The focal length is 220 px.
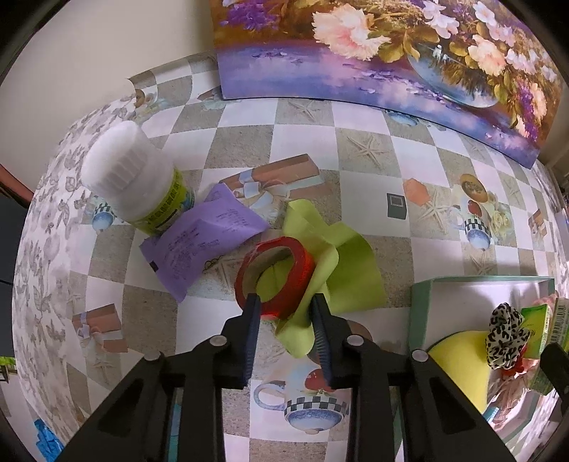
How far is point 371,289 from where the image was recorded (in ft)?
0.456

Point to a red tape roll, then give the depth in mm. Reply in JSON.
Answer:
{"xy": [274, 281], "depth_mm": 146}

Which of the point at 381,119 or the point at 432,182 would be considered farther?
the point at 381,119

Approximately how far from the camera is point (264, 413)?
0.136m

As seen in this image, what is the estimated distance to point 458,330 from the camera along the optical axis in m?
0.142

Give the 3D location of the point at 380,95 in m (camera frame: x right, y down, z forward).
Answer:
(0.121, -0.186, 0.206)

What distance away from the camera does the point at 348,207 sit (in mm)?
183

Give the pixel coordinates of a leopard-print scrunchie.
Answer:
(505,334)

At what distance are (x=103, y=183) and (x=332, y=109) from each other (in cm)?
24.4

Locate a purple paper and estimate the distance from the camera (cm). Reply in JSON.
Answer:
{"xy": [199, 242], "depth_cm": 15.2}

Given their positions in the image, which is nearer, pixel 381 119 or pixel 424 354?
pixel 424 354

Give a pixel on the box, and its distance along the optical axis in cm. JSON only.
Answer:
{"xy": [420, 313], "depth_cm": 13.6}

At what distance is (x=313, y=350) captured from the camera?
5.94 inches

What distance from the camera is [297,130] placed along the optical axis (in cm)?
21.1

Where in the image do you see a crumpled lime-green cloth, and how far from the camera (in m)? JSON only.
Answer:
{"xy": [341, 270], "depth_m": 0.146}

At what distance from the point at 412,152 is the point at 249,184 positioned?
184mm

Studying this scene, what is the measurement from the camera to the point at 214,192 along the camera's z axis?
0.172m

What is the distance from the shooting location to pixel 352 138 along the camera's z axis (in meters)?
0.206

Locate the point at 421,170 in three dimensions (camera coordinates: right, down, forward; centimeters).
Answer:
(15.0, -8.0, 19.3)

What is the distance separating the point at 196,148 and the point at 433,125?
0.312 meters

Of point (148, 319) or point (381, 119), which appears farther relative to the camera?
point (381, 119)

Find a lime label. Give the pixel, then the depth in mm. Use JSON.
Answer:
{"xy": [167, 208], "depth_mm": 139}

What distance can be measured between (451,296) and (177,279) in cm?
22.9
